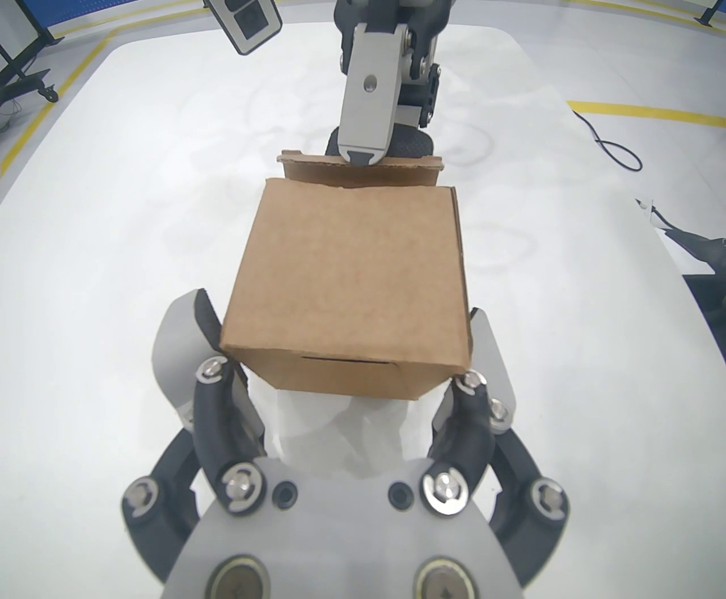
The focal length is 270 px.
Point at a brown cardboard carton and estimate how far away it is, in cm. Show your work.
Position in the image: (349, 296)
Endpoints: (238, 271), (464, 280)
Size in pixels = sqrt((464 - 238)^2 + (280 - 271)^2) = 226 px
Real size ≈ 8.2 cm
Distance = focal length * real size / size in pixels = 270 * 8.2 / 226 = 9.8 cm
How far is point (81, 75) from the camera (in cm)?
162.6
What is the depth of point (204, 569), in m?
0.046
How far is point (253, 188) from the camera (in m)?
0.228
